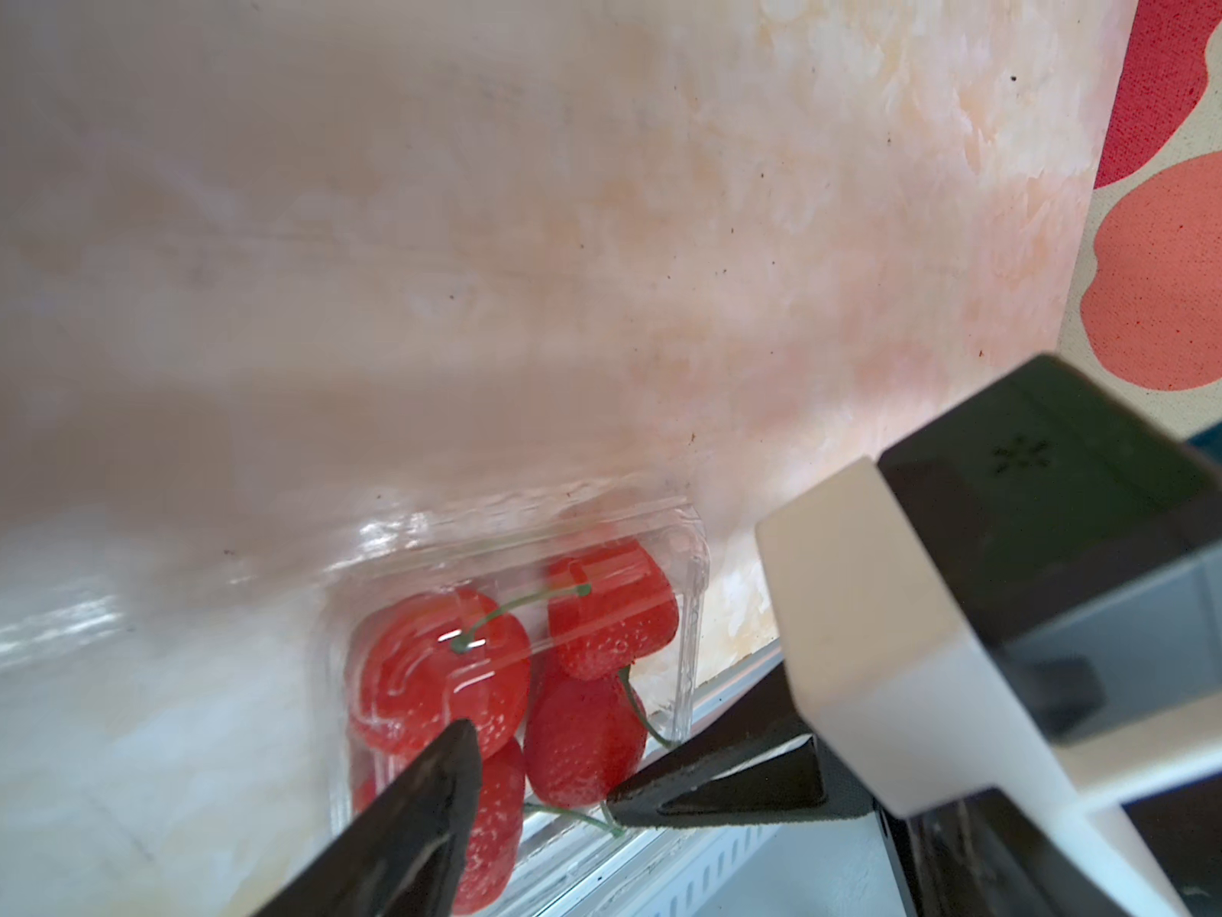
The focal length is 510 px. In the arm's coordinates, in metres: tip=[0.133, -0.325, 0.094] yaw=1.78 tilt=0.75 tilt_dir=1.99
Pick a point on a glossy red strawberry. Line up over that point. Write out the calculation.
Glossy red strawberry: at (425, 685)
Spot straight below the gripper: (499, 564)
Error right in the image ≈ -0.032 m
Error up in the image ≈ 0.001 m
Image right, in the arm's axes = (cos(yaw), sin(yaw)) = (cos(1.78), sin(1.78)) = (-0.208, 0.978)
Image up, in the arm's axes = (-sin(yaw), cos(yaw)) = (-0.978, -0.208)
Move = error right × image right + error up × image up = -0.032 × (-0.208, 0.978) + 0.001 × (-0.978, -0.208) = (0.006, -0.032) m
Goal = tip + move = (0.133, -0.325) + (0.006, -0.032) = (0.139, -0.357) m
Length of the move = √(0.006² + (-0.032)²) = 0.033 m
Lined up to begin with (within 0.02 m)? 0.033 ≥ 0.02, so no
